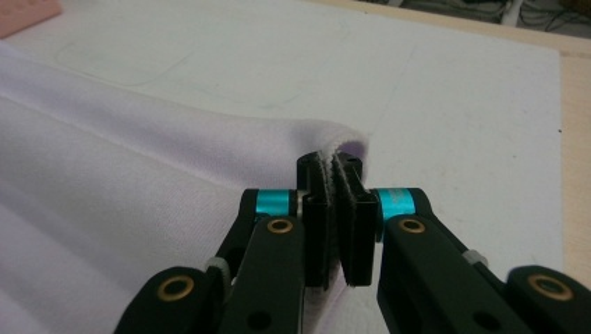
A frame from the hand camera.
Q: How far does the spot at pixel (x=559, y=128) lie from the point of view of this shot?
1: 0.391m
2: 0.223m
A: 2
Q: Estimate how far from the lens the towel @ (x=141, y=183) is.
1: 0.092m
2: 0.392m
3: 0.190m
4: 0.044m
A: 3
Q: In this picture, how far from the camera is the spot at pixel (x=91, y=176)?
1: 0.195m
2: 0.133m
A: 1
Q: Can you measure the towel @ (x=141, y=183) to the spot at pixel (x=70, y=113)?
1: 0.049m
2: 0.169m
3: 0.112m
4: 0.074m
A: 3
